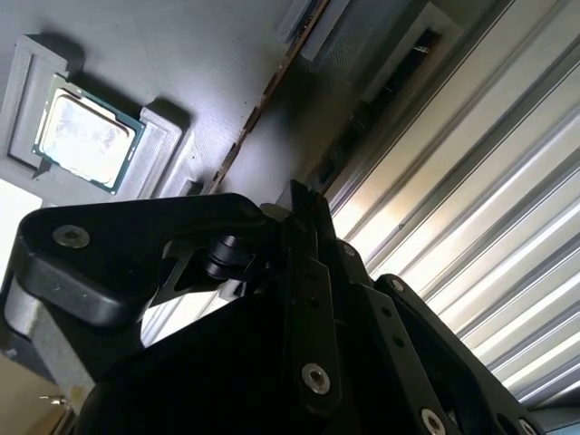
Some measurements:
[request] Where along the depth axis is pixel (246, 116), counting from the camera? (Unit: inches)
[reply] roughly 5.9 inches
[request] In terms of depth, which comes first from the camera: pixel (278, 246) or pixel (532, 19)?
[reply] pixel (278, 246)
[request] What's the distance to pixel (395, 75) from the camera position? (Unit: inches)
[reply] roughly 5.6 inches
